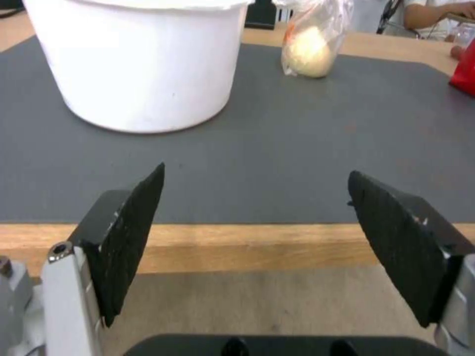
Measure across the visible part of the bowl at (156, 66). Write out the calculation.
Real span ~ 16.9 cm
Edge pixels: (49, 66), (235, 66)
Span in pixels = 235 - 49 = 186 px
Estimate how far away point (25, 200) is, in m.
0.159
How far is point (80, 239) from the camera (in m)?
0.078
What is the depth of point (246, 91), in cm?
31.7
